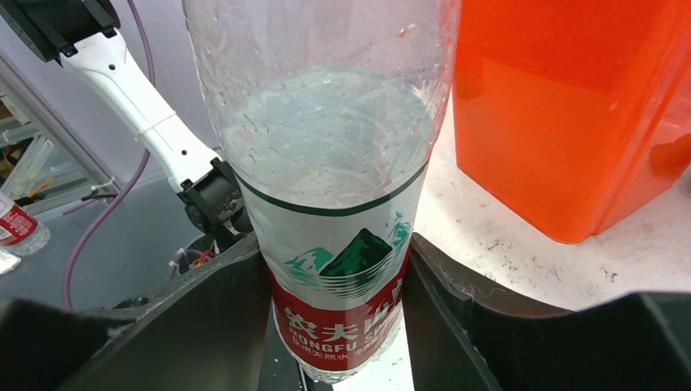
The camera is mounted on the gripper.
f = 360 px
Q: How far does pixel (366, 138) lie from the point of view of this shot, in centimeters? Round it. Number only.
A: 7
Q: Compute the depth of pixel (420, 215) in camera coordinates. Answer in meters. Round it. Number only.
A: 0.53
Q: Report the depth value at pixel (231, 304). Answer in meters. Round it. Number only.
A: 0.09
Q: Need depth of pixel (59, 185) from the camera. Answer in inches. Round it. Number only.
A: 31
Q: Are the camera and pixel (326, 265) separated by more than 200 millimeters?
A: no
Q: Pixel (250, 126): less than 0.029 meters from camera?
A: no
